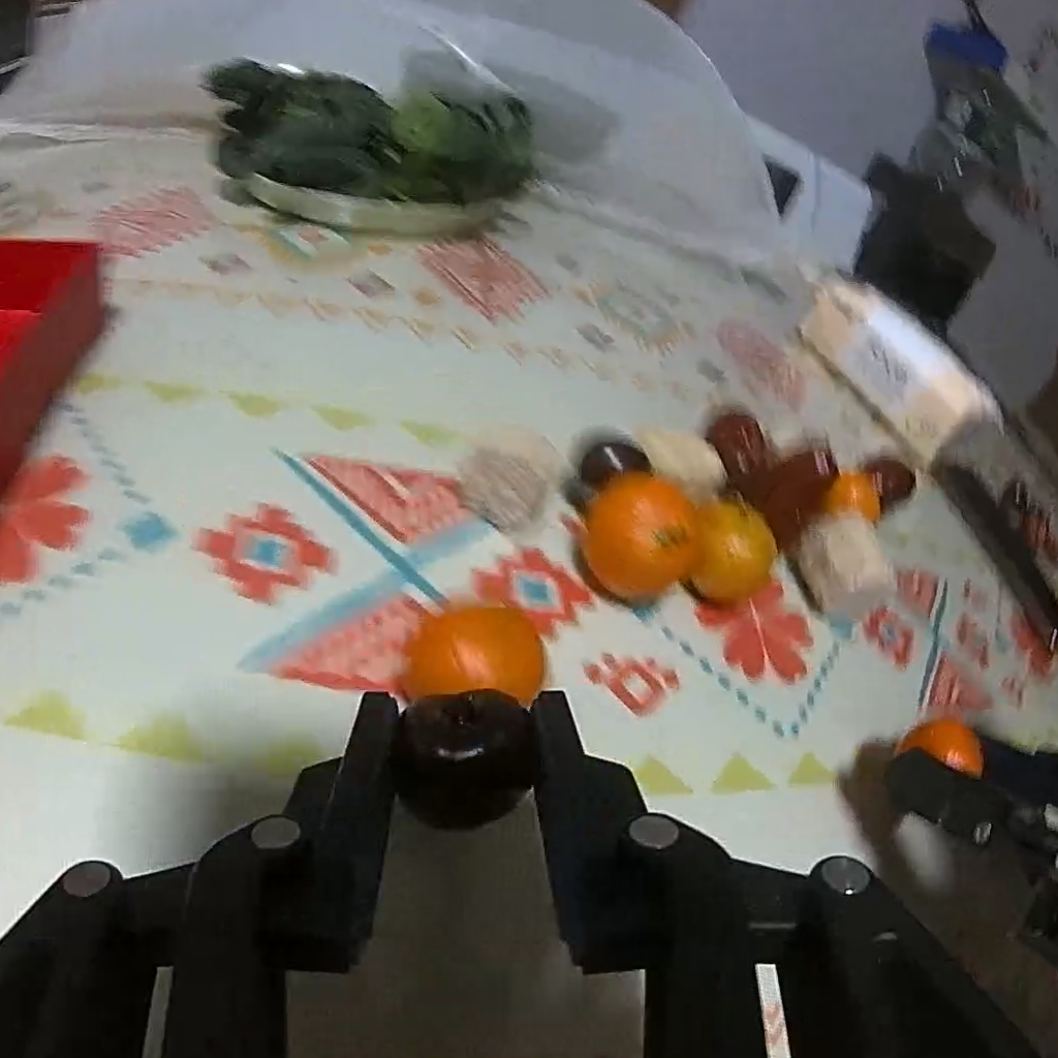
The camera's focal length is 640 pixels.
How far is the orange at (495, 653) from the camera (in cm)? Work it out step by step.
True span ≈ 3.2 cm
Edge pixels: (405, 650), (545, 656)
Apparent span = sqrt((545 - 405)^2 + (656 - 650)^2) = 140 px
Depth = focal length * true span / apparent span = 640 * 3.2 / 140 = 14.6 cm
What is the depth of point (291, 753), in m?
0.137
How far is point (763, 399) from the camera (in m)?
0.322
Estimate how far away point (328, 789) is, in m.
0.088
